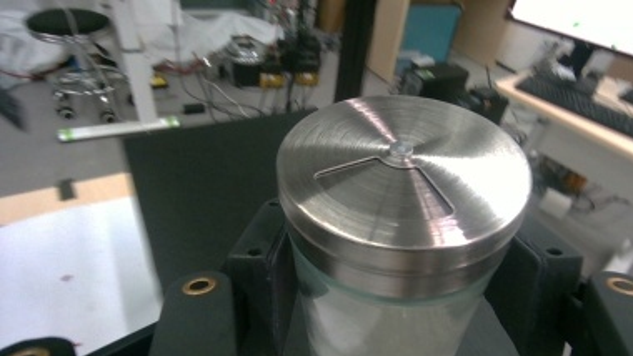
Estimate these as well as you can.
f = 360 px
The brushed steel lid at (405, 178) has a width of 5 cm.
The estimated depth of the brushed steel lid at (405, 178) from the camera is 8 cm.
